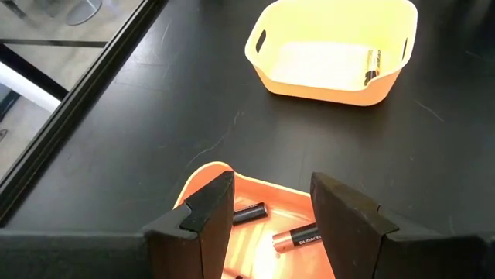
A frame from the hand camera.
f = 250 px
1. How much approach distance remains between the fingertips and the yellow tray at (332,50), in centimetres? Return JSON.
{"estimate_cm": 21.4}
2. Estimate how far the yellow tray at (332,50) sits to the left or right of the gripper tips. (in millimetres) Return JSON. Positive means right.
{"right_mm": 86}
